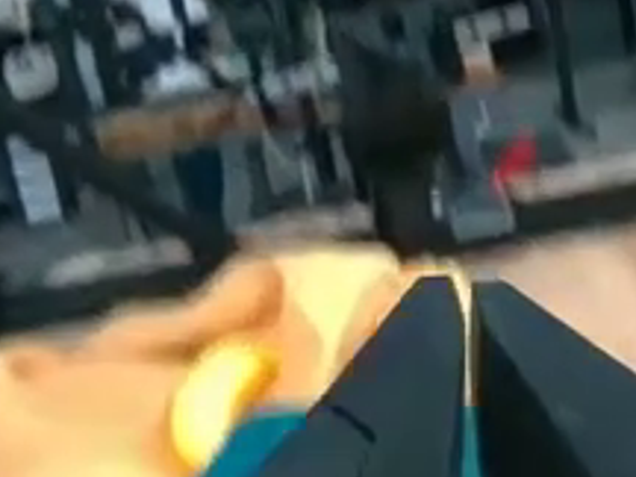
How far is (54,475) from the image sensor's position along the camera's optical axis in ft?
1.620

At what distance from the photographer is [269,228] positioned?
3.039 ft

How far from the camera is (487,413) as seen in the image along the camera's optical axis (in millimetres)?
93

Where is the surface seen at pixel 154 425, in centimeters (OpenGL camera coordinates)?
(-8.7, -10.0, -53.7)

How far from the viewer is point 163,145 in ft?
5.935

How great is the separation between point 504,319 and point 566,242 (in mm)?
669

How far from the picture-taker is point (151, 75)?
2.130 m

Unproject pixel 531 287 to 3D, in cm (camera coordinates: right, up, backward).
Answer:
(15.1, -3.4, -67.3)

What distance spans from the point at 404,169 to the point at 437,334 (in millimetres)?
677

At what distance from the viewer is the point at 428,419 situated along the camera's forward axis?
0.073m

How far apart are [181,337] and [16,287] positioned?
28.6cm

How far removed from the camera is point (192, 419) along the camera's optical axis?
526 millimetres

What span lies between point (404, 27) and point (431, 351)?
53.5 cm

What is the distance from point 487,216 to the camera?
2.521ft

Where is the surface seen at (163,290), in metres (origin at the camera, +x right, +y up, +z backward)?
(-0.122, -0.040, -0.791)

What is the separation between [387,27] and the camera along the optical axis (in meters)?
0.600
